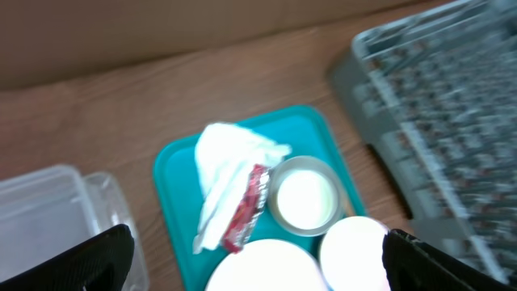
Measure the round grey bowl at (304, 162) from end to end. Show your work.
Physical span ≈ 11.2 cm
Edge pixels: (278, 166), (331, 225)
Span in the image = sqrt((331 - 278)^2 + (225 - 166)^2) = 79 px
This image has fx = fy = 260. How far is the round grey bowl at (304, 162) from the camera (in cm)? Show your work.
Depth = focal length * physical span / span in the image = 260 * 11.2 / 79 = 36.9 cm
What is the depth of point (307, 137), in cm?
46.9
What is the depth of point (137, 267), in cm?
36.4
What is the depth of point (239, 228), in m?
0.379
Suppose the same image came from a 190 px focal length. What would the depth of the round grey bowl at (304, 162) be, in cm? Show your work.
Depth = focal length * physical span / span in the image = 190 * 11.2 / 79 = 26.9 cm
